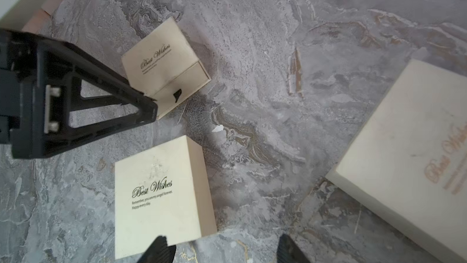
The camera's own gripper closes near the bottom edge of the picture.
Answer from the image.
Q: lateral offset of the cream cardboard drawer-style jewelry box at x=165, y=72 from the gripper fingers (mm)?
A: 62 millimeters left
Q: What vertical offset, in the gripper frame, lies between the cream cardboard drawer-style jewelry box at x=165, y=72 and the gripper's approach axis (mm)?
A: 51 millimeters up
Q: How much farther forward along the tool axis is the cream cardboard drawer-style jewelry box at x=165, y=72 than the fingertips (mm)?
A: ~147 millimeters
